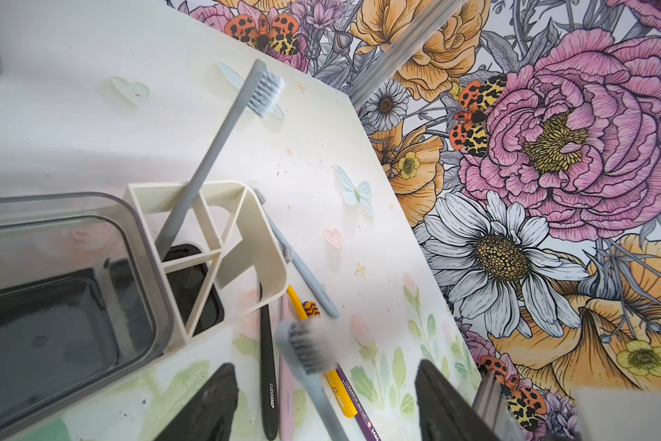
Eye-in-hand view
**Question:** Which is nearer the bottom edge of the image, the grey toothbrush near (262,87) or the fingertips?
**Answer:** the fingertips

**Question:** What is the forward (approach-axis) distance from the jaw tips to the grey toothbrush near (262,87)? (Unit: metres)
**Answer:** 0.075 m

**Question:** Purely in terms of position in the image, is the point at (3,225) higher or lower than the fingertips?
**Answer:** higher

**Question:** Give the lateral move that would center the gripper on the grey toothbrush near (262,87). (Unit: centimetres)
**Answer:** left: 3.1 cm

